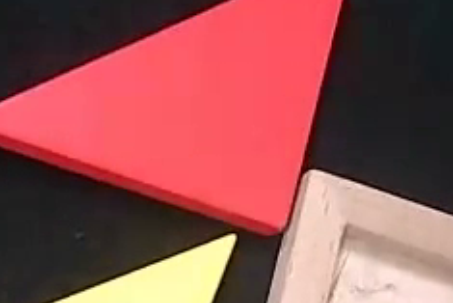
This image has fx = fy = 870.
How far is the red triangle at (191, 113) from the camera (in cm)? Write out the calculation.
Real size ~ 4.2 cm
Edge pixels: (156, 34), (241, 224)
Apparent size = sqrt((241 - 156)**2 + (224 - 34)**2) = 208 px
Distance from the camera = focal length * real size / apparent size = 870 * 4.2 / 208 = 17.6 cm
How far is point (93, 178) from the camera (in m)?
0.178
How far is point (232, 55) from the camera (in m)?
0.180
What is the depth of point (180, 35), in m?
0.179
